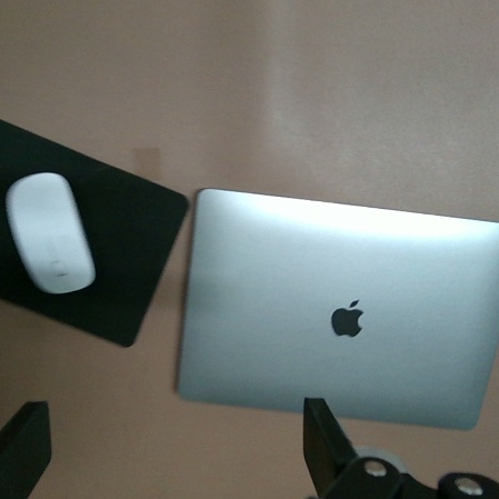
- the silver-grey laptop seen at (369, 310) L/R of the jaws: right
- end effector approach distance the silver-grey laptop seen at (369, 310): 9.6 in
